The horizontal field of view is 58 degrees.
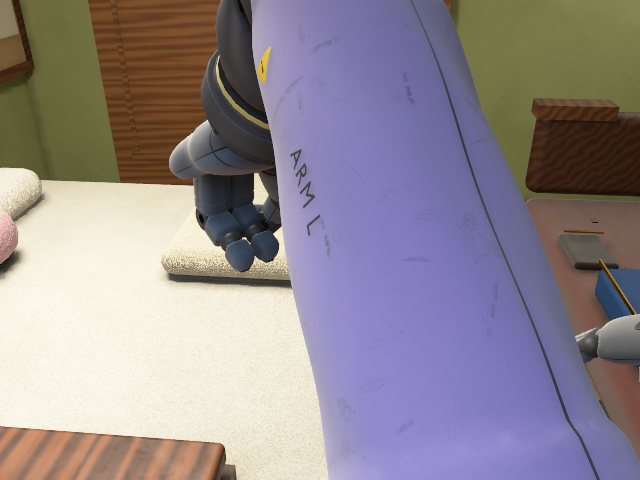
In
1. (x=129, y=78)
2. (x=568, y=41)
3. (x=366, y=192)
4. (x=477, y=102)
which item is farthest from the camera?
(x=129, y=78)

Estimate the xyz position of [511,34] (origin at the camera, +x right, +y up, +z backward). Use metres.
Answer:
(0.981, 1.052, -2.960)

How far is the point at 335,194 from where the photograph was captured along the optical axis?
14.1 centimetres

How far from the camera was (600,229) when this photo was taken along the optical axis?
1.956 meters

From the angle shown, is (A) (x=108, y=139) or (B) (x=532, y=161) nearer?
(B) (x=532, y=161)

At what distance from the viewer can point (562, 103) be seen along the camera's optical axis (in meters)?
2.051

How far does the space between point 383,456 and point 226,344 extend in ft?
4.148

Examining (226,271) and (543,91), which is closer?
(226,271)

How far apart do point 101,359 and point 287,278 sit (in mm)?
499

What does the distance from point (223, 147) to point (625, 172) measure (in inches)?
86.25

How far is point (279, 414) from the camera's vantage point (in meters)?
1.148

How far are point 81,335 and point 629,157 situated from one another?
1905mm

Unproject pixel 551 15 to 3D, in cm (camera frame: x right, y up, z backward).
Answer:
(116.1, 112.6, -290.0)

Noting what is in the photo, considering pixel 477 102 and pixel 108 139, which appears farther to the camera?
pixel 108 139

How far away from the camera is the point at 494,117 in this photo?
10.395ft

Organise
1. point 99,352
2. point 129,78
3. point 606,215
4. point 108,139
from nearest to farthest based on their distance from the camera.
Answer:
point 99,352
point 606,215
point 129,78
point 108,139

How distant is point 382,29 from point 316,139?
0.037 meters

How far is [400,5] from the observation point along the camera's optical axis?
0.536 ft

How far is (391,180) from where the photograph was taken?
5.33 inches

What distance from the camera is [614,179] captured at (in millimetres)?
2134

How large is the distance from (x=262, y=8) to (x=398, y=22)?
53 millimetres

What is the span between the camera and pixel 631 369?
1.339 meters

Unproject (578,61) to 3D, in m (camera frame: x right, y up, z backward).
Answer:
(1.337, 0.923, -2.990)
